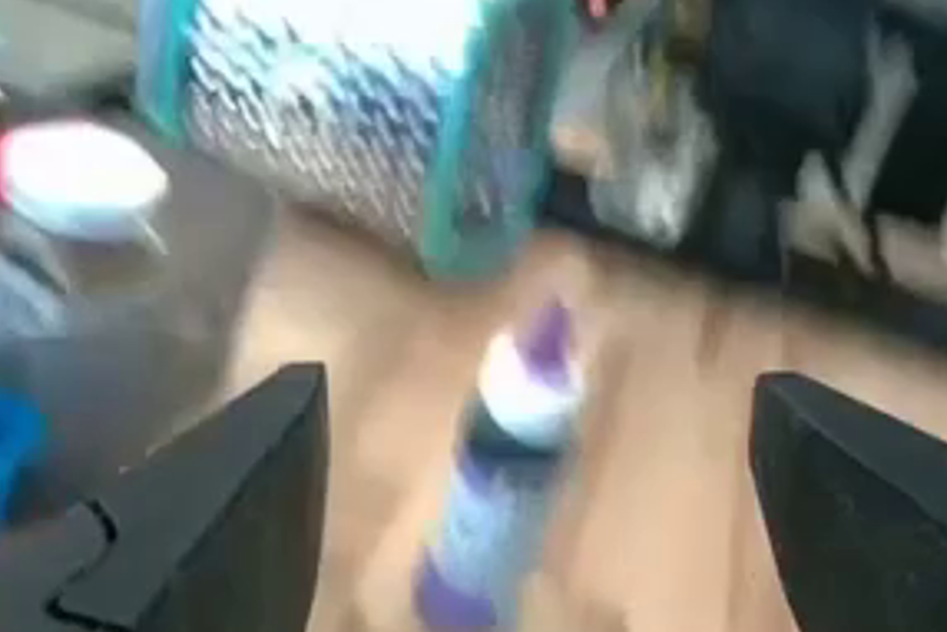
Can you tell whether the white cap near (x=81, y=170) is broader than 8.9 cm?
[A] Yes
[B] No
B
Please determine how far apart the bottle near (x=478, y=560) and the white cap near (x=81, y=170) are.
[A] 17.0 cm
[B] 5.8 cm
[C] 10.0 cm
A
